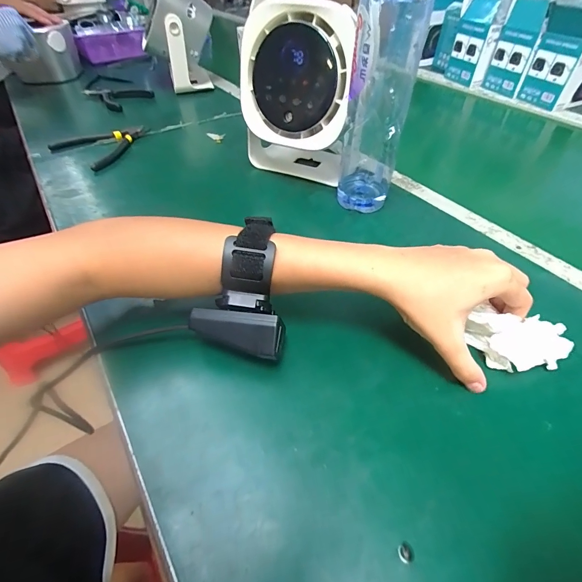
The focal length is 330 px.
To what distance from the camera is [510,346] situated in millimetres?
249

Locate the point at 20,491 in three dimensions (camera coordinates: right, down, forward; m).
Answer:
(-0.329, 0.244, 0.404)

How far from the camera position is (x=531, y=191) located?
82.6cm

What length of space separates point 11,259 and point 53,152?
0.415 metres

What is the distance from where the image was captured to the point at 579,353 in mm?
275

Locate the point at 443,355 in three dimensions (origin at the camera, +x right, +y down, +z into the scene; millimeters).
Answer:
(109, 46, 236)

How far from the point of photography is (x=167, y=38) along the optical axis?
63.4 centimetres

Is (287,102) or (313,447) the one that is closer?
(313,447)

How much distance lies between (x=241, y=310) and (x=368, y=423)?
0.122 meters

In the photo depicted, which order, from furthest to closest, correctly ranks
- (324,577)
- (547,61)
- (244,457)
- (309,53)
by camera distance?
1. (547,61)
2. (309,53)
3. (244,457)
4. (324,577)

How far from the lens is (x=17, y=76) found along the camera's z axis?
79.8cm

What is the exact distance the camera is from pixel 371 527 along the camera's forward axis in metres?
0.194

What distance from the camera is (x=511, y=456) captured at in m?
0.219

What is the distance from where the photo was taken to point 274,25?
36.1 centimetres

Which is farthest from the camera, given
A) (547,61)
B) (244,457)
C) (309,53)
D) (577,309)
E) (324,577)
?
(547,61)

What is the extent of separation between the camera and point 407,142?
95.1 cm

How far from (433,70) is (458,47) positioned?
0.111m

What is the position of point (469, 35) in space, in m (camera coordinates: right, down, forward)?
(0.381, -0.545, 0.709)

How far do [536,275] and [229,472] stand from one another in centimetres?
33.6

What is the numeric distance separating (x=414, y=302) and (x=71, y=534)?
0.500 m

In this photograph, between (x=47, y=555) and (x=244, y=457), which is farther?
(x=47, y=555)

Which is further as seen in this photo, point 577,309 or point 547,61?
point 547,61

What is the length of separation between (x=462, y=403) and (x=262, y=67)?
0.407 m
